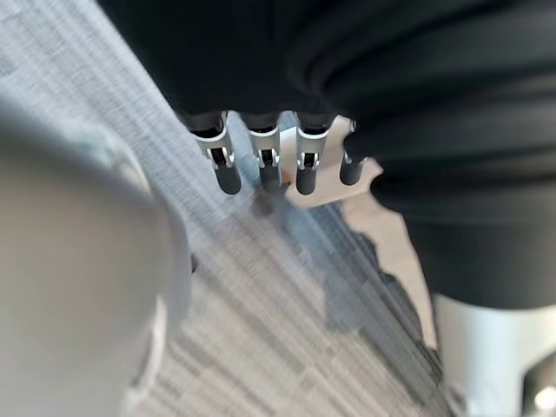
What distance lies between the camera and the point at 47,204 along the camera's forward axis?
5.98 inches

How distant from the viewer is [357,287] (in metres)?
0.765

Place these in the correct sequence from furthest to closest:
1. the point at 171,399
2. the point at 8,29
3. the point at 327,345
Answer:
the point at 327,345, the point at 171,399, the point at 8,29

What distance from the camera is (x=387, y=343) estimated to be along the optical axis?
0.816 metres

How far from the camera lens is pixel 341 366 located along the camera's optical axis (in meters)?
0.751

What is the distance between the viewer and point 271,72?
0.237 ft

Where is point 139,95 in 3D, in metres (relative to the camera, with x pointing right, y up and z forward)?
(-0.277, 0.231, 0.502)

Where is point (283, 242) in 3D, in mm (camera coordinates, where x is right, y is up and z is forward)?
(-4, -66, 664)

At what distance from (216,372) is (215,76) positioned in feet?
2.318

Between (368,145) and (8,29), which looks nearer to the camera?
(368,145)

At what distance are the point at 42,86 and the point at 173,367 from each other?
1.968ft

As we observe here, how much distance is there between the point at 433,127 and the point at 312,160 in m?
0.118

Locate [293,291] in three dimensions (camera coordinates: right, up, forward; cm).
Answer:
(2.1, -19.5, 68.7)

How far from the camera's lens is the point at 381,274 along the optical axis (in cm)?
79.7

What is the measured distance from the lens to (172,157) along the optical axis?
539 millimetres

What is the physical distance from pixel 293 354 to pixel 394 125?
0.738 m

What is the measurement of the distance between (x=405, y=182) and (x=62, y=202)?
7.42 inches

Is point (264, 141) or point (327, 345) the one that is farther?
point (327, 345)

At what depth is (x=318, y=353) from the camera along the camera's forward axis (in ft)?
2.368

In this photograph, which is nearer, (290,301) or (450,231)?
(450,231)

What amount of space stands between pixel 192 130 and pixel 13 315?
0.132m

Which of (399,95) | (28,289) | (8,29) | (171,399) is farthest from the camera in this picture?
(171,399)

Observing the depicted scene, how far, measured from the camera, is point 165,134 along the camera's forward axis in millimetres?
527
